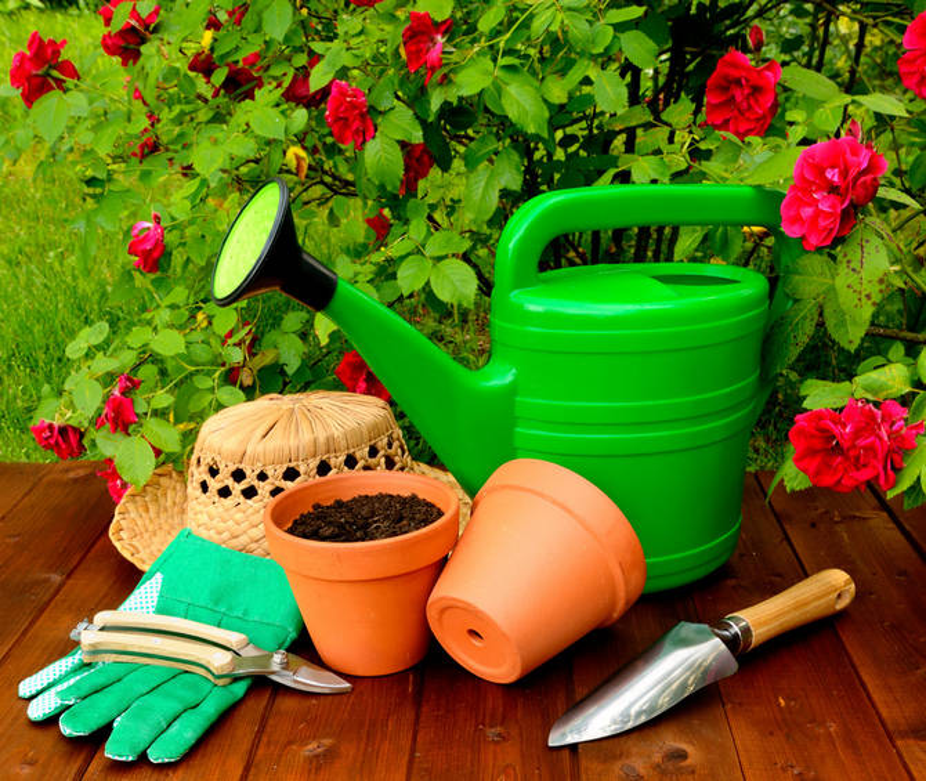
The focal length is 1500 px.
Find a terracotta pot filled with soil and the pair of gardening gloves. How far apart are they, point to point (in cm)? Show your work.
Terracotta pot filled with soil: pixel (364, 563), depth ≈ 104.1 cm
Pair of gardening gloves: pixel (169, 690), depth ≈ 105.2 cm
Difference in the image plane ≈ 16.5 cm
Depth difference = 105.2 − 104.1 = 1.1 cm
Straight-line distance = √(difference in the image plane² + depth difference²) = √(16.5² + 1.1²) = 16.5 cm
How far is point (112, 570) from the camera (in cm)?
128.5
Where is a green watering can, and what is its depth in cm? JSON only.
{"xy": [574, 358], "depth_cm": 111.5}
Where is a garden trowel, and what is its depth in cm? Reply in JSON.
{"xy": [697, 658], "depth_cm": 104.9}
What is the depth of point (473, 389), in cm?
113.8
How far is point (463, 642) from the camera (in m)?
1.073
